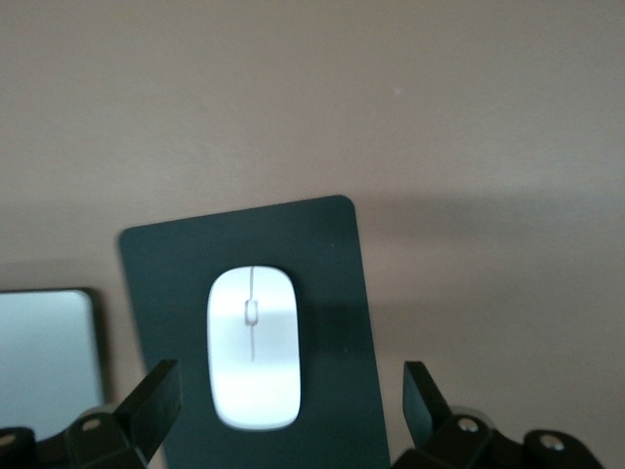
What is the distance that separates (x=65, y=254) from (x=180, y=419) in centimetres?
14.0

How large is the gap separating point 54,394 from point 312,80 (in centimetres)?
27.4

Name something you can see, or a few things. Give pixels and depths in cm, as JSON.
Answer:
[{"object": "mouse", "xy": [252, 347], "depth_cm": 24.4}]

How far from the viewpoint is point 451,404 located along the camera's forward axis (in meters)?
0.270

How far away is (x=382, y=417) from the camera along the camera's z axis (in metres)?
0.270

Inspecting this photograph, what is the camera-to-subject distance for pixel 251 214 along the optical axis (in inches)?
10.00

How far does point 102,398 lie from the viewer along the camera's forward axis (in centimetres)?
26.0

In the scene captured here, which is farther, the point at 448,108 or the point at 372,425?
the point at 372,425

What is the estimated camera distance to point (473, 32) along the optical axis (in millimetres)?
244

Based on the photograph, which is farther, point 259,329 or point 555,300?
point 555,300

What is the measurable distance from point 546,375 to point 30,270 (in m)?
0.369

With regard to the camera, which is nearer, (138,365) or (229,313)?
(229,313)

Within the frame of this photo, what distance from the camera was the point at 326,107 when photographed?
0.248m

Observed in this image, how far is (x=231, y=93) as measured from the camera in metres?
0.246

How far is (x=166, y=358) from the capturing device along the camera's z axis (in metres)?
0.265

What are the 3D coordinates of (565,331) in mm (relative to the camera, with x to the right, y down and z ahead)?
(177, 66, 266)

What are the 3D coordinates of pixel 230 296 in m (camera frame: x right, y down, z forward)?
(-0.054, 0.037, 0.242)

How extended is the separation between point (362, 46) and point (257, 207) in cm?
12.5
